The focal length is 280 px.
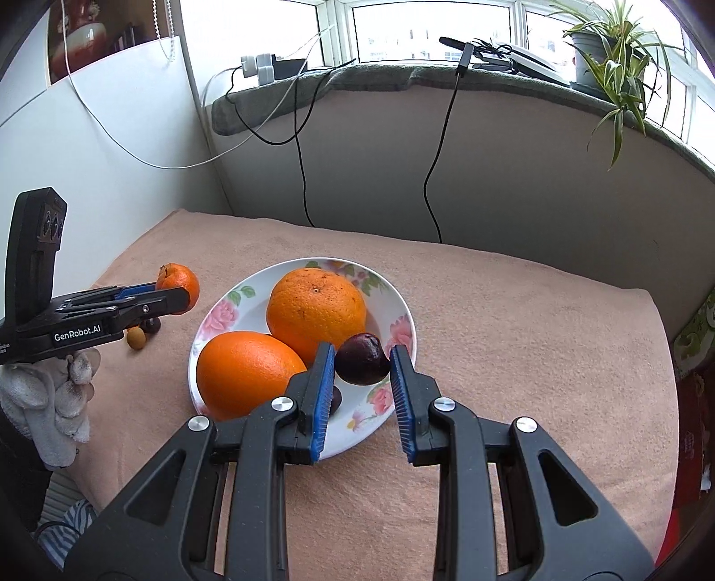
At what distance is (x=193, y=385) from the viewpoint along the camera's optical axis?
0.170m

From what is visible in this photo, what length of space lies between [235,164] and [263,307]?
430 millimetres

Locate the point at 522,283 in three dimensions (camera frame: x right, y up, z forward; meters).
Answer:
(0.164, -0.001, 0.243)

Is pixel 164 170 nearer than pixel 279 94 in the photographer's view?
No

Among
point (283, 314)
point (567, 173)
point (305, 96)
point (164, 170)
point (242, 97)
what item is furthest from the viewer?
point (164, 170)

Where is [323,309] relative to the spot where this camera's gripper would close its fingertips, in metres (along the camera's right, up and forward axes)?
(-0.024, 0.019, 0.046)

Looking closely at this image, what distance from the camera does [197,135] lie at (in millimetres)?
473

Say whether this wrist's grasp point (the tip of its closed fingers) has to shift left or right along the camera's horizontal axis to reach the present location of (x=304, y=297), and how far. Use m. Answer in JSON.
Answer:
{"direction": "left", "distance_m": 0.037}

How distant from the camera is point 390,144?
0.364m

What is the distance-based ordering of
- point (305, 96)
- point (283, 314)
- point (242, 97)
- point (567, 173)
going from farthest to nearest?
point (242, 97) → point (305, 96) → point (567, 173) → point (283, 314)

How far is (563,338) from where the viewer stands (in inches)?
7.54

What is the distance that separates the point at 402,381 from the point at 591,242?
0.436 metres

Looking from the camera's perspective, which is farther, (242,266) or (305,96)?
(305,96)

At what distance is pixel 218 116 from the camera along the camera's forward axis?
43.6 cm

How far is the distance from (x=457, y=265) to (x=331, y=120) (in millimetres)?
290

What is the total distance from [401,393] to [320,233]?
280 mm

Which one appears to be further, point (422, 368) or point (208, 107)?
point (208, 107)

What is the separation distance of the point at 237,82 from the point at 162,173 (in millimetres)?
261

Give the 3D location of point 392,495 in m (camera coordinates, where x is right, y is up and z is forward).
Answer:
(0.021, -0.133, 0.132)

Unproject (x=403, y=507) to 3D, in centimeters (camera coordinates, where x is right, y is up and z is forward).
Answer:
(2.7, -13.8, 12.5)

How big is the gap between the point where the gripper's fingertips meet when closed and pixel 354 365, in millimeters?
14

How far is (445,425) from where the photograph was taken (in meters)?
0.070

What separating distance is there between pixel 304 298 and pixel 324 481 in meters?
0.124

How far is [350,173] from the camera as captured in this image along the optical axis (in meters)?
0.421

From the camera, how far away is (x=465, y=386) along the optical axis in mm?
182

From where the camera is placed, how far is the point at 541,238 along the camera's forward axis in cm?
36.1

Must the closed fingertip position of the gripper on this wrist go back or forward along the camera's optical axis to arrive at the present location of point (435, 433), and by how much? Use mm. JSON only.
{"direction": "back", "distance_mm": 60}
